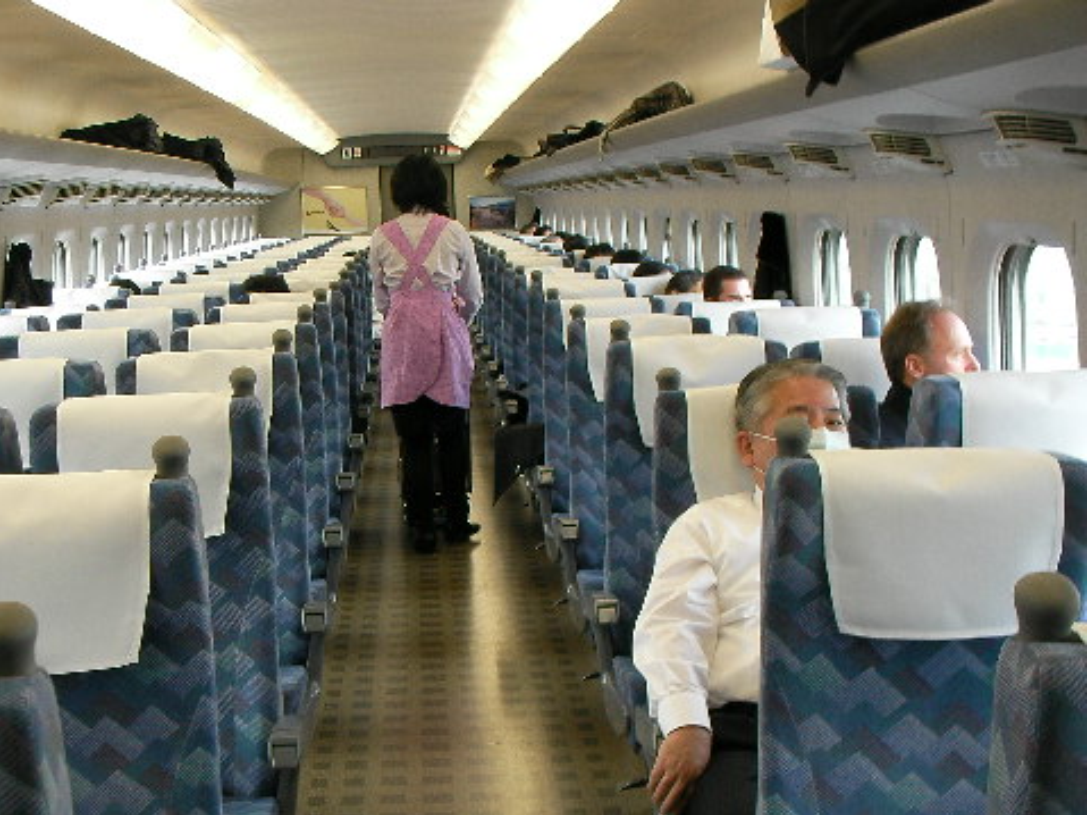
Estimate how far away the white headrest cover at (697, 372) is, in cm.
455.7
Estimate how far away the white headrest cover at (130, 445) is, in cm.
357.5
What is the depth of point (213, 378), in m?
4.534
